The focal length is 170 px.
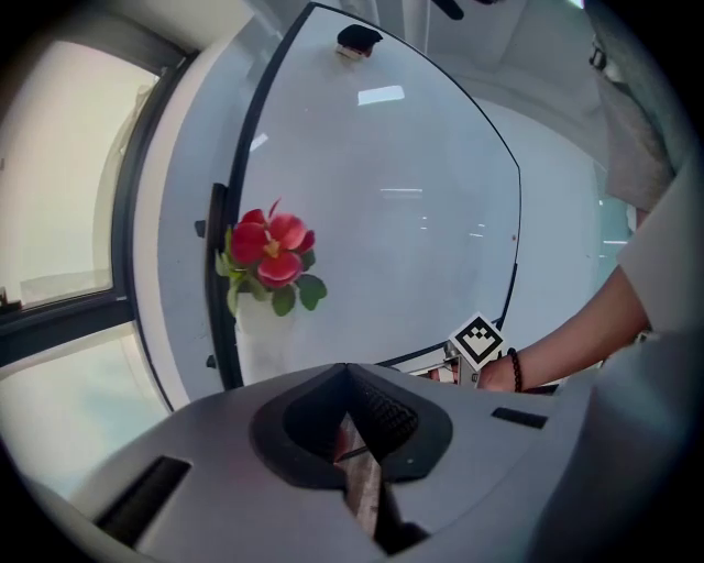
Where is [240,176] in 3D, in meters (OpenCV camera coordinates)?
(-0.149, -0.143, 0.175)

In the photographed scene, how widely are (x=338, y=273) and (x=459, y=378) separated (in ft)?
0.801

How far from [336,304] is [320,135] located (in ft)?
0.905

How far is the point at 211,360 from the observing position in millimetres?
200

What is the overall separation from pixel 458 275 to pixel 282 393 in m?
0.503

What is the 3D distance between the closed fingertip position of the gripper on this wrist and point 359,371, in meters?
0.018

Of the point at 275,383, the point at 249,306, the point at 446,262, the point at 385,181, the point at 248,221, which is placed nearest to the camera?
the point at 275,383

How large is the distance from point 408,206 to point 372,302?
8.07 inches

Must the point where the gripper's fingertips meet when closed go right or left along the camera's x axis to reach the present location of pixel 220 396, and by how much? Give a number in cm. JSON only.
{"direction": "left", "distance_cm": 6.7}

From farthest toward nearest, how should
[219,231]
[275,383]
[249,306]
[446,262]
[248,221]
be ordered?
[446,262] > [219,231] > [249,306] > [248,221] > [275,383]

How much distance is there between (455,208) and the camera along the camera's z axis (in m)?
0.369

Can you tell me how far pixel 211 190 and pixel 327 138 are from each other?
7.30 inches

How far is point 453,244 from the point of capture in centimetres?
39.3

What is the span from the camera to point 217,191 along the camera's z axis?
0.162 m

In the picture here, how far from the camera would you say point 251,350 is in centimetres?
17.2

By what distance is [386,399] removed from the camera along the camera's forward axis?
0.068m

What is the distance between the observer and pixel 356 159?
0.784 feet

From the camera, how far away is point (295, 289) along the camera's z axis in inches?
5.62

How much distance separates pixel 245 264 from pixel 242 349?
119mm

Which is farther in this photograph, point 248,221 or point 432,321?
point 432,321

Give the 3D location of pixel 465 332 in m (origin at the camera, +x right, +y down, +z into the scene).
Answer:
(0.171, 0.075, 0.216)

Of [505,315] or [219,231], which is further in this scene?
[505,315]

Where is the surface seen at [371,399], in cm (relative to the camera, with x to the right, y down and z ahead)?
(1.0, 6.2, 7.7)

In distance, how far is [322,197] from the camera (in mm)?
232

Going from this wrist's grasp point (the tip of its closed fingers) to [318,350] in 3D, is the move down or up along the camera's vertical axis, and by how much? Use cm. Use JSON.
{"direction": "down", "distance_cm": 6.8}

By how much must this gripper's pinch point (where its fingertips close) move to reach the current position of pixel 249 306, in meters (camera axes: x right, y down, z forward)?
(-0.111, -0.030, 0.040)

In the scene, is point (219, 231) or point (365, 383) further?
point (219, 231)
